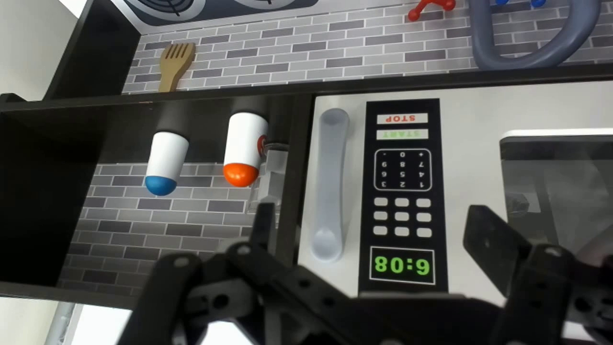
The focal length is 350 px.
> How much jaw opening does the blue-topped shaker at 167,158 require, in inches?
Best guess: 1.2 inches.
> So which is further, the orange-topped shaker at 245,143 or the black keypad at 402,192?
It would be the orange-topped shaker.
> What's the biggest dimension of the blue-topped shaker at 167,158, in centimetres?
close to 6.0 centimetres
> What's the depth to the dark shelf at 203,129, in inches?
12.8 inches.
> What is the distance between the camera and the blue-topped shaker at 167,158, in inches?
Depth: 13.0 inches.
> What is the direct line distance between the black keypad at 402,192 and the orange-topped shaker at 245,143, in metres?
I'd say 0.129 metres.
